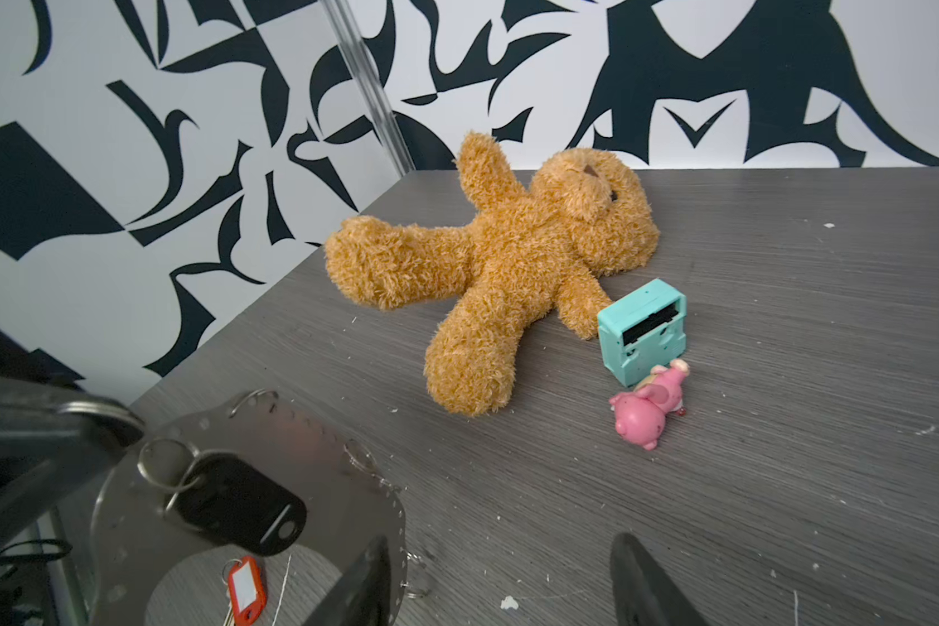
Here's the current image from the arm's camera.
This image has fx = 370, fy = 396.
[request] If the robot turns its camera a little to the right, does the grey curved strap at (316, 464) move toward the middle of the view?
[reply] no
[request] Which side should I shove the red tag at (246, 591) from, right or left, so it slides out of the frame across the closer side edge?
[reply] right
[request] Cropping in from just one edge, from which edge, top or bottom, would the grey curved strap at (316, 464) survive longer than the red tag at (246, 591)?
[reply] bottom
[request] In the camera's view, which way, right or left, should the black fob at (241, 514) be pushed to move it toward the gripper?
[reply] right
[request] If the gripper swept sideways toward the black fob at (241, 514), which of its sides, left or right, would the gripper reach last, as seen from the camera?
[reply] left
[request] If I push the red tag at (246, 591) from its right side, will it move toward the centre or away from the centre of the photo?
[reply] away from the centre
